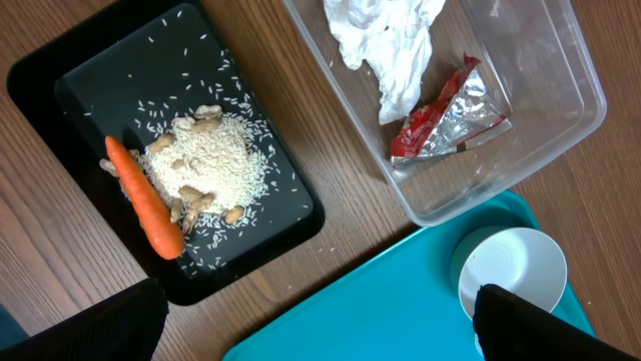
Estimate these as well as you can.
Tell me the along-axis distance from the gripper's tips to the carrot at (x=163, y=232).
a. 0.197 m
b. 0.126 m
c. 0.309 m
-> a.
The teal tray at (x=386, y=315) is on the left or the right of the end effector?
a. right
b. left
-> a.
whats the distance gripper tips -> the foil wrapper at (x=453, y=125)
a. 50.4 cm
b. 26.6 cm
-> b.
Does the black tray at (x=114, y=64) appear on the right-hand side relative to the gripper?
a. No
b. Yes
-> a.
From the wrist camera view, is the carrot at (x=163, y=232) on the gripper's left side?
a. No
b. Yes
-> b.
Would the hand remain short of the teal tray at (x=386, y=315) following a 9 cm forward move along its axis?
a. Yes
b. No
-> a.
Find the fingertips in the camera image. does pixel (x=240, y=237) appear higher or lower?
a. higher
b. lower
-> a.
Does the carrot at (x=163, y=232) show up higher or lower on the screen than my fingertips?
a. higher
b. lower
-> a.
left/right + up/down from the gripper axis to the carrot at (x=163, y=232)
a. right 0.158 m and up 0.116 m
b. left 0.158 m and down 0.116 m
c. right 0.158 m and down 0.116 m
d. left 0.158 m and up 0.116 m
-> b.
